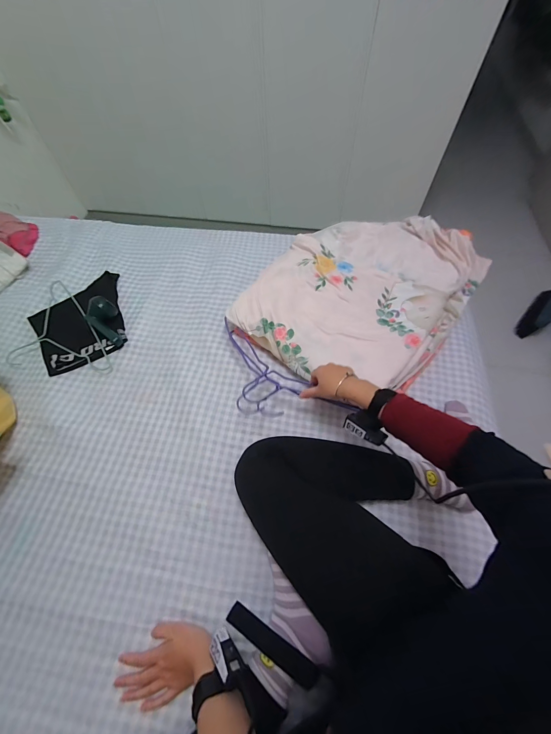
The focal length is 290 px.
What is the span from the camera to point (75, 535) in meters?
0.571

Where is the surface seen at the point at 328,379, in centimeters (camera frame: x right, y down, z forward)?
(10.0, 2.4, 55.2)

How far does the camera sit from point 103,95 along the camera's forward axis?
149.5 centimetres

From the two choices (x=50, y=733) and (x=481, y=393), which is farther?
(x=481, y=393)

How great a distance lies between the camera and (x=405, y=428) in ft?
1.471

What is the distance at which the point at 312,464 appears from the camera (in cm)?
56.9

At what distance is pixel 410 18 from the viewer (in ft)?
3.657

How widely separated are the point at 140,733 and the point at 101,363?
0.694 meters

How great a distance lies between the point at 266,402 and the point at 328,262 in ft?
1.386

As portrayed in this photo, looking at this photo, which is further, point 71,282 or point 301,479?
point 71,282

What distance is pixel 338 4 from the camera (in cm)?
102.3

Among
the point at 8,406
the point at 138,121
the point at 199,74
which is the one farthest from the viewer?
the point at 138,121

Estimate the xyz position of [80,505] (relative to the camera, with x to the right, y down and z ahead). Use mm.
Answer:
(-397, 281, 598)

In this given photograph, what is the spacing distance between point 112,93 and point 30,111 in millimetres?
393

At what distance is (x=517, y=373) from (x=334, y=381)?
4.733ft

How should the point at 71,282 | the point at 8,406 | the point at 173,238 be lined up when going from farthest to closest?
1. the point at 173,238
2. the point at 71,282
3. the point at 8,406

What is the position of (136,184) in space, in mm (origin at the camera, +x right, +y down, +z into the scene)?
(-853, -1124, 1810)

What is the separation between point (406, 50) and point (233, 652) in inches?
76.08

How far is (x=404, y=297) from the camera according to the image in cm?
74.6

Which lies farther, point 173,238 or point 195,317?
point 173,238

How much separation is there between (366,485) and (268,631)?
0.993 ft

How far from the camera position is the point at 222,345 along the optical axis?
0.778 meters

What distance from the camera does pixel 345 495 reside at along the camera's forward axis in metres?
0.553
